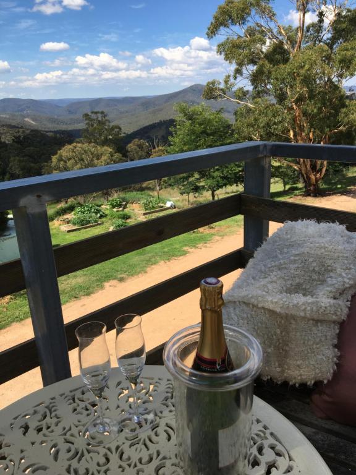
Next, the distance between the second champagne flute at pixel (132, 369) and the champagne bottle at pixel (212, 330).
9.3 in

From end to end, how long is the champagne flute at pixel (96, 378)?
8.8 in

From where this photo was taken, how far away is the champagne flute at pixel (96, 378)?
43.2 in

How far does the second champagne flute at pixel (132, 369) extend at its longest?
8.8 in

